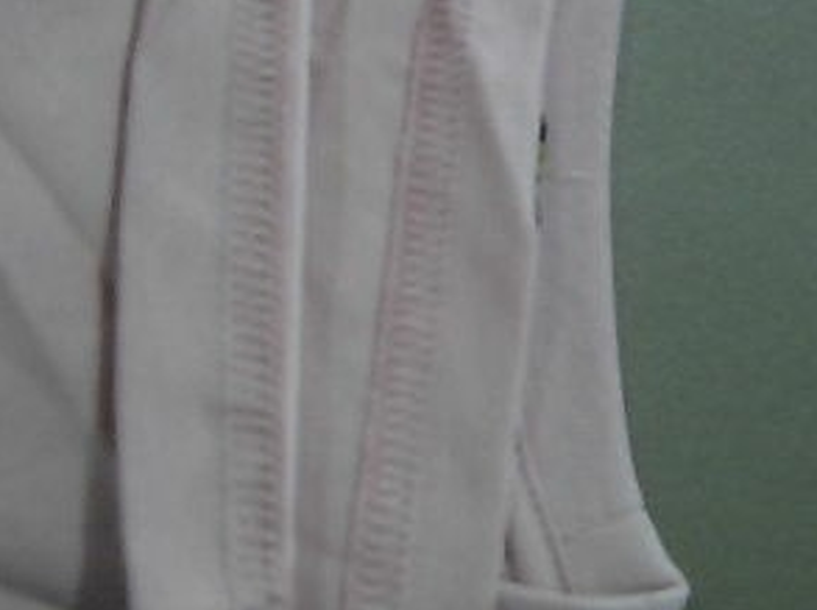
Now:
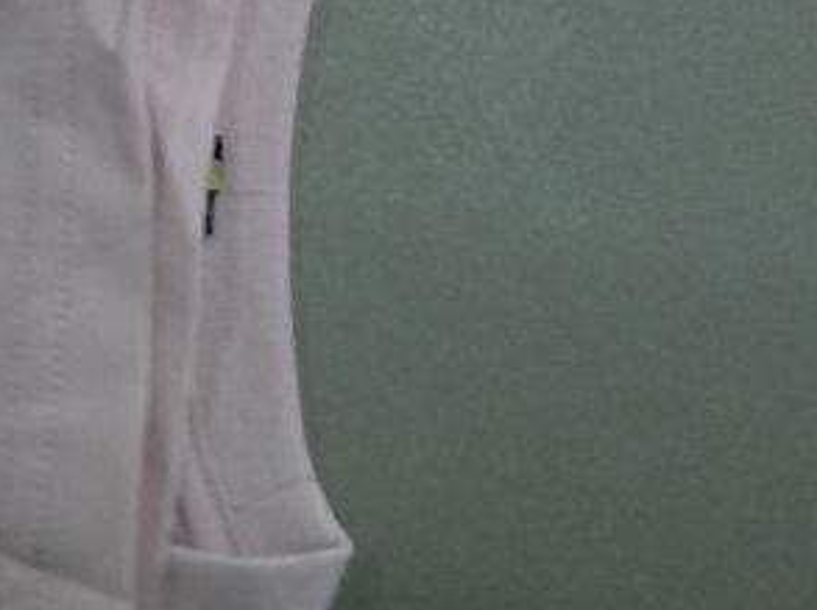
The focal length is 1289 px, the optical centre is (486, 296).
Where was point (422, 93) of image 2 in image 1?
[741, 79]
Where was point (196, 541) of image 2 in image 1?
[525, 577]
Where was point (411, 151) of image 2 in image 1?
[731, 144]
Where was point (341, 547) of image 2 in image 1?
[676, 588]
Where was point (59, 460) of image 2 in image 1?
[382, 481]
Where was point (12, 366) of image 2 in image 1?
[328, 371]
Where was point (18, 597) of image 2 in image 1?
out of view
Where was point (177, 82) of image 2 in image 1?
[495, 53]
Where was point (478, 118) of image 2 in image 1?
[798, 110]
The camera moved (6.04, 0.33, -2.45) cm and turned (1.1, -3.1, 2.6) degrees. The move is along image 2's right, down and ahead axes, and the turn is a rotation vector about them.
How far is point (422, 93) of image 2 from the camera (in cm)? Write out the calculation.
Same point in image 1: (741, 79)
Lens distortion: small
Without the rotation = (741, 79) rotated by (-1.1, 3.1, -2.6) degrees = (804, 89)
Shift in x = 804 - 422 = 382 px
Pixels from centre = 804 - 486 = 318 px
Depth = (focal length × move right - pixels from centre × move ahead) / shift = (1289 × 6.04 - 318 × (-2.45)) / 382 = (7785.56 - (-779.1)) / 382 = 8564.66 / 382 = 22.4 cm
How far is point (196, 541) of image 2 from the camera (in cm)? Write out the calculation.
Same point in image 1: (525, 577)
Lens distortion: small
Without the rotation = (525, 577) rotated by (-1.1, 3.1, -2.6) degrees = (609, 600)
Shift in x = 609 - 196 = 413 px
Pixels from centre = 609 - 486 = 123 px
Depth = (focal length × move right - pixels from centre × move ahead) / shift = (1289 × 6.04 - 123 × (-2.45)) / 413 = (7785.56 - (-301.35)) / 413 = 8086.91 / 413 = 19.6 cm
